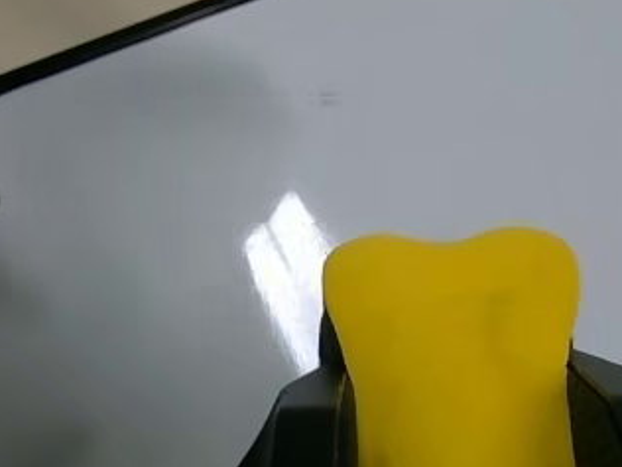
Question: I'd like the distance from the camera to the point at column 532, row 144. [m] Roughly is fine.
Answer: 0.14 m

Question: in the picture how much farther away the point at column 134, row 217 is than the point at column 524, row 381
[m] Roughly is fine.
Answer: 0.04 m

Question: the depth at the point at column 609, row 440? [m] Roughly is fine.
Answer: 0.07 m

